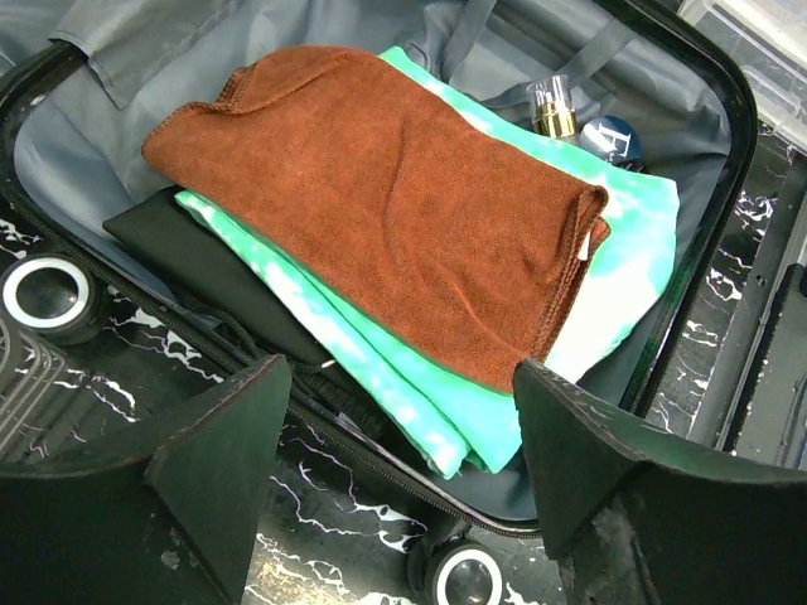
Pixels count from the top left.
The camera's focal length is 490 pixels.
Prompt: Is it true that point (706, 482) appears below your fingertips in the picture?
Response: Yes.

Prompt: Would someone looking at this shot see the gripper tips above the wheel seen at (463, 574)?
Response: Yes.

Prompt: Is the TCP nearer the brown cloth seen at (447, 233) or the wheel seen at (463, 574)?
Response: The brown cloth.

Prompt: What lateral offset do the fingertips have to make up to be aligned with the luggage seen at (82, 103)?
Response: 8 in left.

